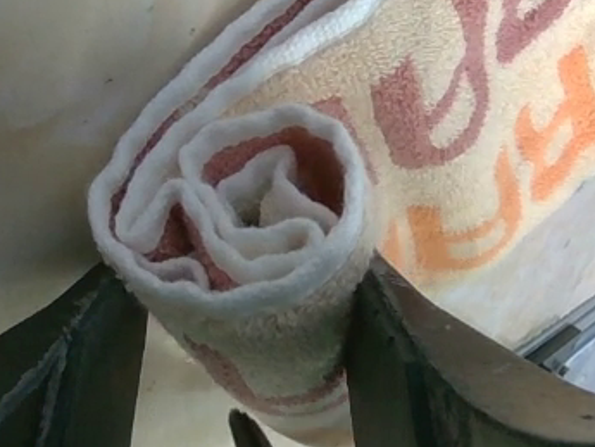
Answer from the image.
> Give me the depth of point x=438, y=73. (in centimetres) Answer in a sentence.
The camera sees point x=438, y=73 at a depth of 16 cm.
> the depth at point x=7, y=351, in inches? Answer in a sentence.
From the viewpoint of this photo, point x=7, y=351 is 4 in away.
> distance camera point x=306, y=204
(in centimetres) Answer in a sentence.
In camera coordinates, point x=306, y=204 has a depth of 13 cm.
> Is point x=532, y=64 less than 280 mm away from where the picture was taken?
Yep.
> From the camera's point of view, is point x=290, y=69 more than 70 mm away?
Yep.
